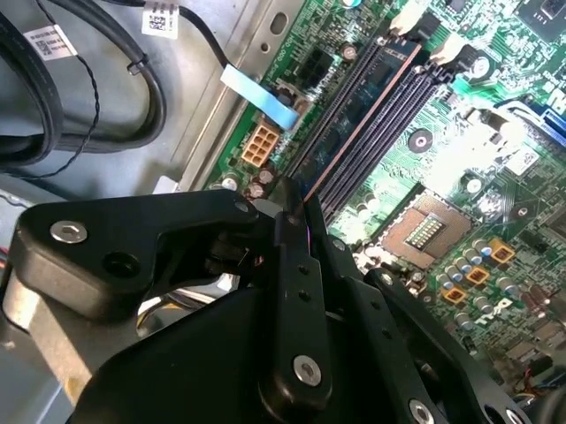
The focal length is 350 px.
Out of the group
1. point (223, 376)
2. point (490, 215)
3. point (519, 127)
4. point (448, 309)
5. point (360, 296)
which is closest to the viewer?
point (223, 376)

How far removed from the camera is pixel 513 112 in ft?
0.491

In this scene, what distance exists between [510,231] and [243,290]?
17.7 centimetres

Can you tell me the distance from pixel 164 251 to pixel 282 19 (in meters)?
0.120

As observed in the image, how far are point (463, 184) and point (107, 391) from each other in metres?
0.182

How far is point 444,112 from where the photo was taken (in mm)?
164

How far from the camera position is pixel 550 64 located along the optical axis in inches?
6.03

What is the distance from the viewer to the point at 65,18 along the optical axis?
6.00 inches

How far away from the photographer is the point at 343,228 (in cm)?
19.5

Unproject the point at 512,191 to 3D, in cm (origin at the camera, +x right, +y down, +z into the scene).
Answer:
(12.2, -1.1, 18.4)

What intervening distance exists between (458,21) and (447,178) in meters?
0.073

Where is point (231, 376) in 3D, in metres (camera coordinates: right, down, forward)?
(-0.009, 0.030, 0.063)

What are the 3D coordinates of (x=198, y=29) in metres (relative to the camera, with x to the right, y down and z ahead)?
(-0.036, -0.078, 0.149)

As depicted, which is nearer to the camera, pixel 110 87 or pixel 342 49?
pixel 342 49

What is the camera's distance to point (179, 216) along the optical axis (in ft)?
0.302

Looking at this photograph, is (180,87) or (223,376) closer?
(223,376)

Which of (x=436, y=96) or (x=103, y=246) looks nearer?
(x=103, y=246)

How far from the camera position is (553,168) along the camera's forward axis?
0.177 metres

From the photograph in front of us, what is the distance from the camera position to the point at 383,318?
0.087 m

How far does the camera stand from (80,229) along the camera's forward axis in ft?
0.232

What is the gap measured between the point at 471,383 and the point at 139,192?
7.10 inches

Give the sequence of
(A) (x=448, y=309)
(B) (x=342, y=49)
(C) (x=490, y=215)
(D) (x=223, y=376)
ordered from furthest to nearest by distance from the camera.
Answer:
(A) (x=448, y=309) > (C) (x=490, y=215) > (B) (x=342, y=49) > (D) (x=223, y=376)

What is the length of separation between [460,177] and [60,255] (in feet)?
0.587
